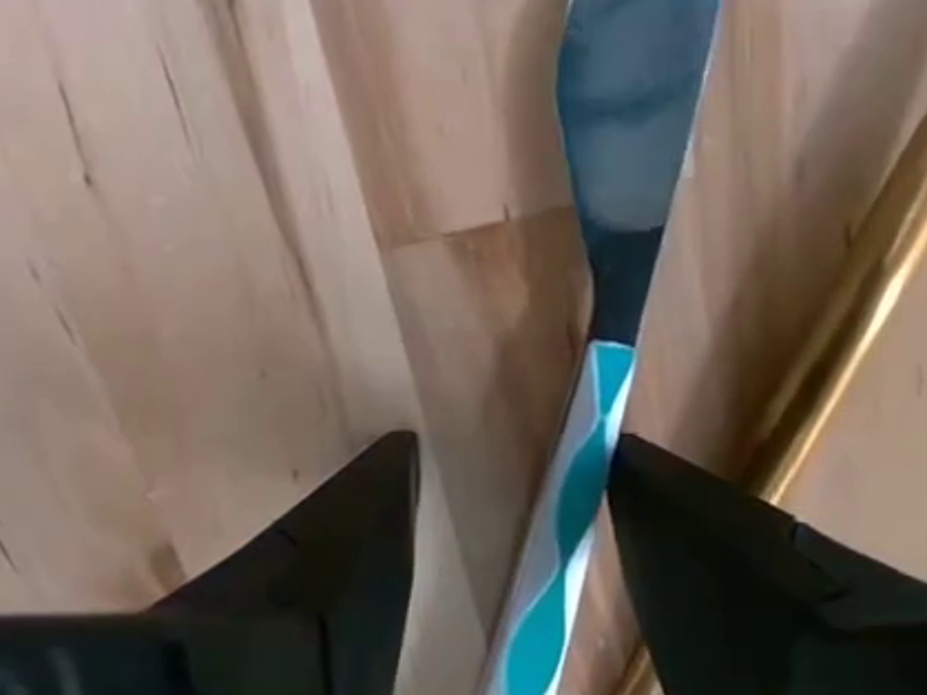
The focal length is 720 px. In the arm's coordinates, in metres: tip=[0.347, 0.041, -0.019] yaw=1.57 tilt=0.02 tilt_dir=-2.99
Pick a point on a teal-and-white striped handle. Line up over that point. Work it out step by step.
Teal-and-white striped handle: pixel (567, 519)
Where the gripper would land: (520, 456)
Error right in the image ≈ 0.006 m
Error up in the image ≈ -0.004 m
Image right, in the arm's axes = (cos(yaw), sin(yaw)) = (cos(1.57), sin(1.57)) = (0.001, 1.000)
Image up, in the arm's axes = (-sin(yaw), cos(yaw)) = (-1.000, 0.001)
Move = error right · image right + error up · image up = 0.006 · (0.001, 1.000) + (-0.004) · (-1.000, 0.001) = (0.004, 0.006) m
New position = tip + move = (0.347, 0.041) + (0.004, 0.006) = (0.351, 0.047) m
Distance to move = √(0.004² + 0.006²) = 0.007 m
Lined up before moving (within 0.02 m)? 0.007 < 0.02, so yes
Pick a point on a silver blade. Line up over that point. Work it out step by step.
Silver blade: pixel (636, 71)
Where the gripper would land: (520, 456)
Error right in the image ≈ 0.011 m
Error up in the image ≈ 0.055 m
Image right, in the arm's axes = (cos(yaw), sin(yaw)) = (cos(1.57), sin(1.57)) = (0.001, 1.000)
Image up, in the arm's axes = (-sin(yaw), cos(yaw)) = (-1.000, 0.001)
Move = error right · image right + error up · image up = 0.011 · (0.001, 1.000) + 0.055 · (-1.000, 0.001) = (-0.055, 0.011) m
New position = tip + move = (0.347, 0.041) + (-0.055, 0.011) = (0.292, 0.052) m
Distance to move = √((-0.055)² + 0.011²) = 0.056 m
Lined up before moving (within 0.02 m)? 0.056 ≥ 0.02, so no
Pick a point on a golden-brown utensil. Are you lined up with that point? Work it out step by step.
Golden-brown utensil: pixel (901, 226)
Where the gripper would land: (520, 456)
Error right in the image ≈ 0.048 m
Error up in the image ≈ 0.036 m
Image right, in the arm's axes = (cos(yaw), sin(yaw)) = (cos(1.57), sin(1.57)) = (0.001, 1.000)
Image up, in the arm's axes = (-sin(yaw), cos(yaw)) = (-1.000, 0.001)
Move = error right · image right + error up · image up = 0.048 · (0.001, 1.000) + 0.036 · (-1.000, 0.001) = (-0.036, 0.048) m
New position = tip + move = (0.347, 0.041) + (-0.036, 0.048) = (0.311, 0.089) m
Distance to move = √((-0.036)² + 0.048²) = 0.060 m
Lined up (within 0.02 m)? 0.060 ≥ 0.02, so no
